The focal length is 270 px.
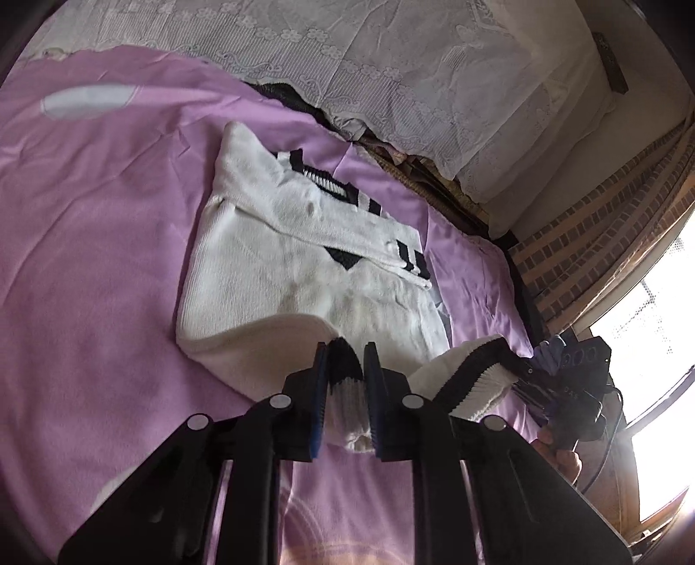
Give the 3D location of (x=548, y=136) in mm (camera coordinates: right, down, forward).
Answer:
(736, -541, 644)

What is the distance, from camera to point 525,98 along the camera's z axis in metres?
0.530

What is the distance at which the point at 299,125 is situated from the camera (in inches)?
18.49

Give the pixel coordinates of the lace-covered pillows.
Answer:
(391, 87)

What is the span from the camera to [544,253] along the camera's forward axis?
773 millimetres

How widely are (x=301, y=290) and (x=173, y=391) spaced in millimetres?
139

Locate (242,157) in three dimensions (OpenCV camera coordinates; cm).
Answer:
(-11.8, -14.7, 26.6)

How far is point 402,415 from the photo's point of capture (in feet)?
0.235

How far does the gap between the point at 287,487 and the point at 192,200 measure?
23.3 centimetres

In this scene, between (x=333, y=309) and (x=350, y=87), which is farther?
(x=350, y=87)

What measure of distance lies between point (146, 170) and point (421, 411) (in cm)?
26.8

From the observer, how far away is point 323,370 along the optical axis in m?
0.093

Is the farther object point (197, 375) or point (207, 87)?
point (207, 87)

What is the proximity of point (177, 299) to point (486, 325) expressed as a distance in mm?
561

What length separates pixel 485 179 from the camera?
756 millimetres

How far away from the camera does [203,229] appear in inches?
7.56

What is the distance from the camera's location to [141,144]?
0.606ft

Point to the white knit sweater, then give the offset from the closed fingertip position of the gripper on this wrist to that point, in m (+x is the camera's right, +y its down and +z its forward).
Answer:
(278,278), offset (-0.057, -0.041, 0.093)

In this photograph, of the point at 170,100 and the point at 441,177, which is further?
the point at 441,177
